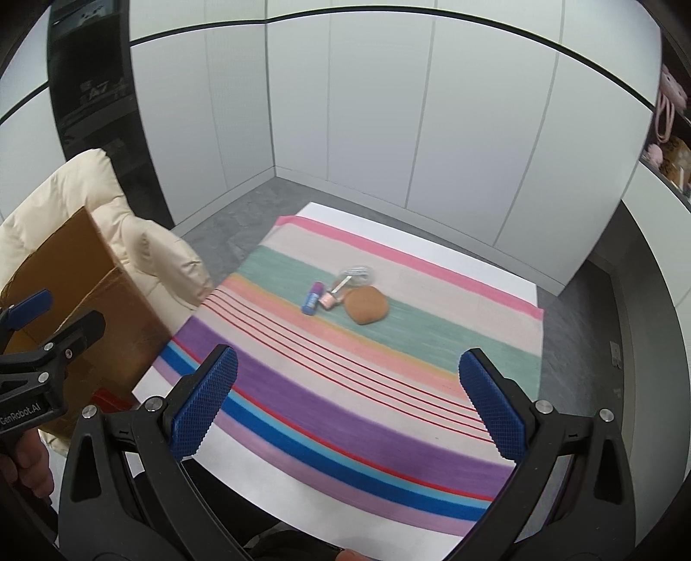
1. Please say whether the tan makeup sponge appears left or right of the box @ column 137, row 332 in the photo.
Right.
2. Across the image, toward the box @ column 137, row 332, which way does the striped cloth @ column 366, row 414 need to go? Left or right?
Left.
3. To get to the striped cloth @ column 366, row 414, does the tan makeup sponge need to travel up or down in the frame?
Down.
